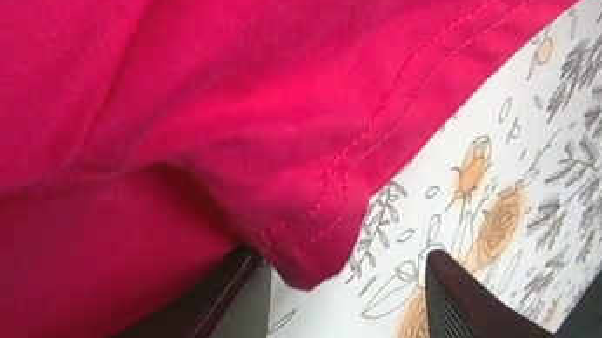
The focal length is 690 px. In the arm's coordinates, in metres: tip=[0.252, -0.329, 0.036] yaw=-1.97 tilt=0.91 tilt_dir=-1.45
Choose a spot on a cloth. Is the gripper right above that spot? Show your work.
Cloth: pixel (143, 7)
Spot straight below the gripper: (341, 261)
Error right in the picture ≈ -0.040 m
Error up in the picture ≈ 0.062 m
Picture right, in the arm's axes = (cos(yaw), sin(yaw)) = (cos(-1.97), sin(-1.97)) = (-0.389, -0.921)
Picture up, in the arm's axes = (-sin(yaw), cos(yaw)) = (0.921, -0.389)
Move = error right · picture right + error up · picture up = -0.040 · (-0.389, -0.921) + 0.062 · (0.921, -0.389) = (0.073, 0.013) m
Target = tip + move = (0.252, -0.329) + (0.073, 0.013) = (0.325, -0.316) m
Length of the move = √(0.073² + 0.013²) = 0.074 m
Lined up (within 0.02 m)? 0.074 ≥ 0.02, so no
